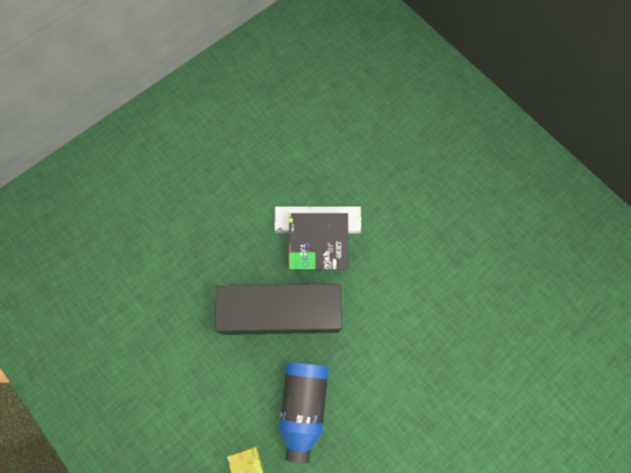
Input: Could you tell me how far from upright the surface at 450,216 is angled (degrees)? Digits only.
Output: 90
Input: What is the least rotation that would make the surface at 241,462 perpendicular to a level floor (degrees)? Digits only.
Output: 90
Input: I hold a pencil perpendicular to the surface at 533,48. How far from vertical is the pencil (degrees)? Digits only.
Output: 90
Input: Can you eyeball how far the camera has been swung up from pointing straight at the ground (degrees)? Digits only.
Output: 16
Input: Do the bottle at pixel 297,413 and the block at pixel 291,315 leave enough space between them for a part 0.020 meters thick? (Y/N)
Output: Y
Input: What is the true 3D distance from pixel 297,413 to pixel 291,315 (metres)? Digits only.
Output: 0.118
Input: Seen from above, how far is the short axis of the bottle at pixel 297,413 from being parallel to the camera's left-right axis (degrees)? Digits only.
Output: 3
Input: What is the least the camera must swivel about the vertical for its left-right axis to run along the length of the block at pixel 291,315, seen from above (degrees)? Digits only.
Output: 1
